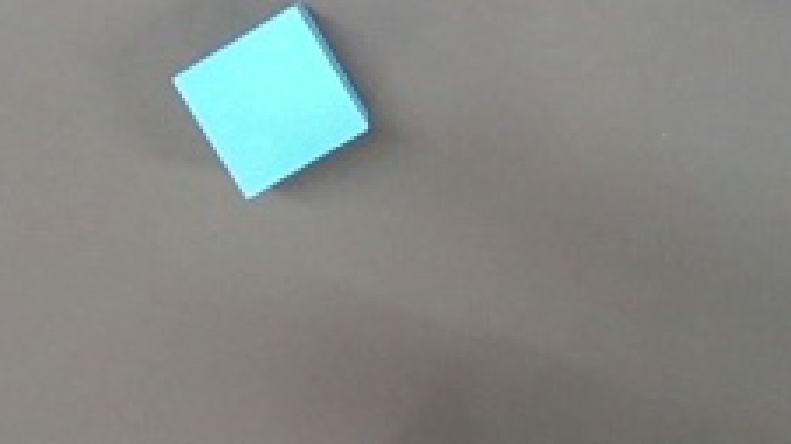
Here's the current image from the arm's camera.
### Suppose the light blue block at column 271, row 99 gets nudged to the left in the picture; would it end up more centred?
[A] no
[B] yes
A

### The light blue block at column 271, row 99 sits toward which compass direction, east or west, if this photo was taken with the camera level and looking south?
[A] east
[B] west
A

